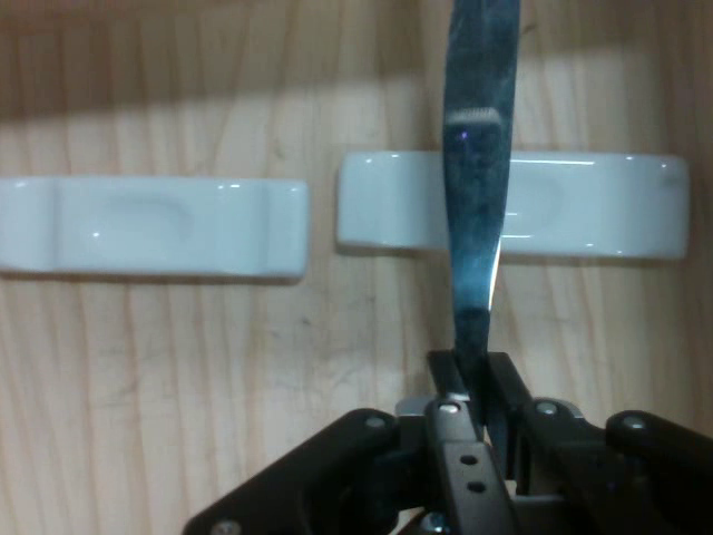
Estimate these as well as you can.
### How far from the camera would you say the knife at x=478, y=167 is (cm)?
Approximately 17.5 centimetres.

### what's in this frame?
A black gripper holds a shiny metal utensil, likely a knife, above a light wooden surface with glossy white rests on it.

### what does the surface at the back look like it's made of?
Light-coloured wood

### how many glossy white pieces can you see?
Two

